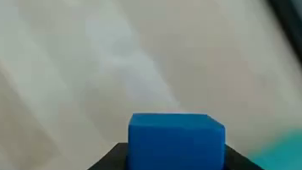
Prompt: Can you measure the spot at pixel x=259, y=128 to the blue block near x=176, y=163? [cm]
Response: 28.9 cm

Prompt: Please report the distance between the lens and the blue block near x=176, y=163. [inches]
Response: 3.1 in

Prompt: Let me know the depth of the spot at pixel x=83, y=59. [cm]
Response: 29.6 cm

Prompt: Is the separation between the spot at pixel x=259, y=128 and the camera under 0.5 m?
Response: yes

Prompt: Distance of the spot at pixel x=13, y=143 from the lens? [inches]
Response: 10.9 in

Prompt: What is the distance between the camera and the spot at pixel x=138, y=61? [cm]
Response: 30.9 cm

